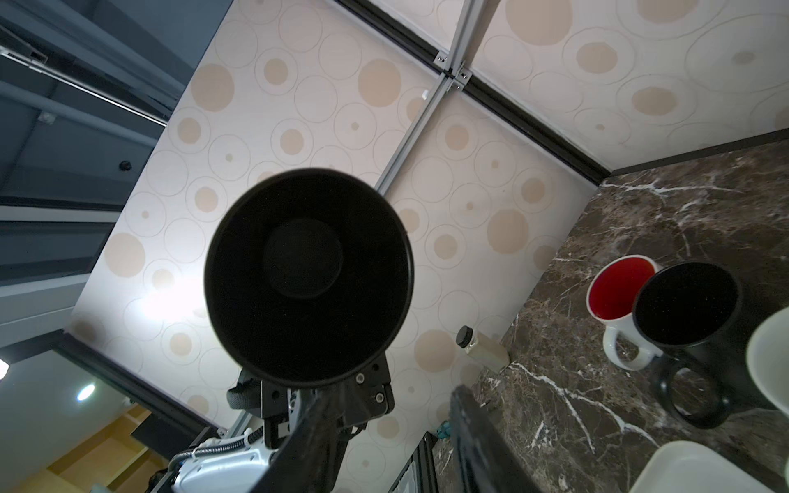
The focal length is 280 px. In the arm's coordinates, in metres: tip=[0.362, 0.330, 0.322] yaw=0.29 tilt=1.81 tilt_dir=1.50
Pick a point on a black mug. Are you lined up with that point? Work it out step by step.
Black mug: at (700, 314)
Spot straight below the gripper: below the image
Offset right in the image ≈ 0.154 m
Offset up in the image ≈ 0.169 m
Image right, in the arm's axes = (cos(yaw), sin(yaw)) = (cos(0.29), sin(0.29)) = (0.958, 0.286)
Image up, in the arm's axes = (-sin(yaw), cos(yaw)) = (-0.286, 0.958)
Move = offset right * image right + offset up * image up = 0.154 * (0.958, 0.286) + 0.169 * (-0.286, 0.958) = (0.099, 0.206) m
Goal = tip + move = (0.362, 0.330) + (0.099, 0.206) = (0.461, 0.536) m
Distance to move = sqrt(0.099^2 + 0.206^2) = 0.229 m
Lined up (within 0.02 m)? 0.229 >= 0.02, so no
